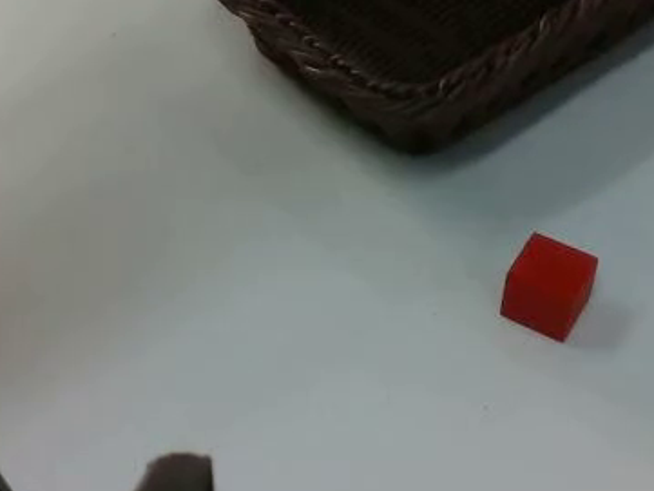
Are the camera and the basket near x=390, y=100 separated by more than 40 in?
no
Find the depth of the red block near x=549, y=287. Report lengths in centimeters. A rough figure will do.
about 45 cm
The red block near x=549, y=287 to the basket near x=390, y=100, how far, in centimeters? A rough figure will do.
about 11 cm
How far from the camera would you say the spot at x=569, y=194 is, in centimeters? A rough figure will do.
about 53 cm
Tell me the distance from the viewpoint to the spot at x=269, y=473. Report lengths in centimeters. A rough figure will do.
about 43 cm
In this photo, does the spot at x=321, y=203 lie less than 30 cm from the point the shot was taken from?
no
